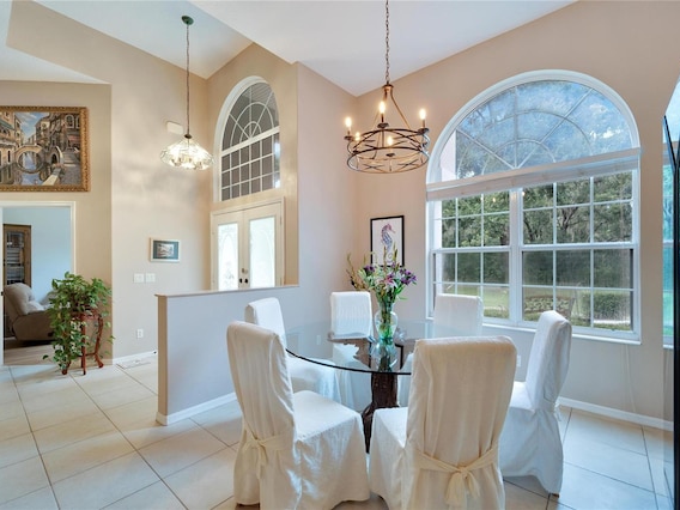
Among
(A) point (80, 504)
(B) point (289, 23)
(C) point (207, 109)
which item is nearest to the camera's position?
(A) point (80, 504)

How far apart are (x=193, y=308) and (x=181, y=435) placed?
0.97 meters

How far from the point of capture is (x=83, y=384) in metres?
3.32

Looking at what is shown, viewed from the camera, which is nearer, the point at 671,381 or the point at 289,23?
the point at 671,381

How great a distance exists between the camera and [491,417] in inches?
49.4

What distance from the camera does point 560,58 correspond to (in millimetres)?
2802

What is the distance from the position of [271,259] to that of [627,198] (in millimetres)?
3685

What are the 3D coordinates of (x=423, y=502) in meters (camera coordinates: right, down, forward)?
(0.35, 1.02, 1.29)

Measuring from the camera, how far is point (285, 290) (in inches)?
138

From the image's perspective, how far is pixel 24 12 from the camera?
11.4ft

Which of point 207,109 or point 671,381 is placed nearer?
point 671,381

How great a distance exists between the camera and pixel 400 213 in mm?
3918

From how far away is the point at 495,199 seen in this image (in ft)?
10.7

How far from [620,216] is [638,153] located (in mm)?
498

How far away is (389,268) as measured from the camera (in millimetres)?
2189

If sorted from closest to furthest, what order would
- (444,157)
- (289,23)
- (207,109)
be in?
(289,23), (444,157), (207,109)

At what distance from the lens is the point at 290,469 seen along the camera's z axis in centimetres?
147

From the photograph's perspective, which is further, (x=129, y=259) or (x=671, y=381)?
(x=129, y=259)

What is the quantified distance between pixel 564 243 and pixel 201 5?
12.8 feet

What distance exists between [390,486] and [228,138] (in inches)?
198

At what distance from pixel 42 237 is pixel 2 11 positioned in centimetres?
553

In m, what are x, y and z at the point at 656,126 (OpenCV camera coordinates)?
(2.43, -0.99, 2.38)

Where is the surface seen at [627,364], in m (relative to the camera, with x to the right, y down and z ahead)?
(2.30, 0.88, 2.47)
